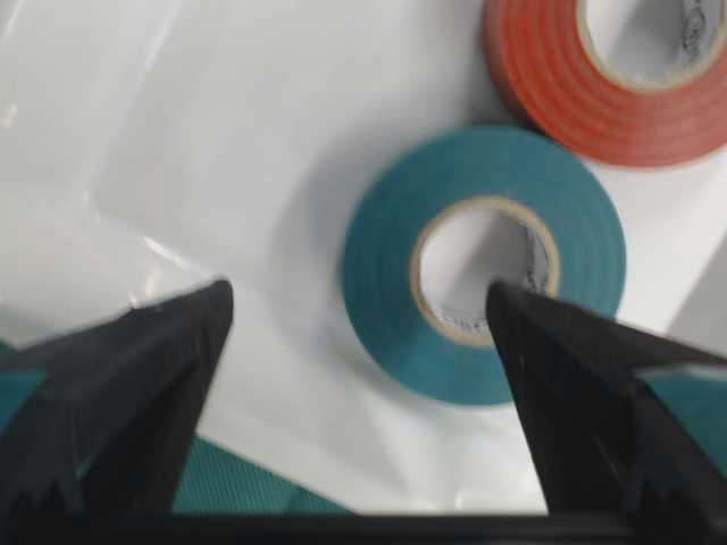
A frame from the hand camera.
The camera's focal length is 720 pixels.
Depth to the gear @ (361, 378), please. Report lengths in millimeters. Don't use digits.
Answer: Not visible
Work out how far the teal tape @ (386, 260) is from the camera's viewpoint. Report lengths in millimeters. Don't use digits.
Answer: One hundred eighty-four millimetres
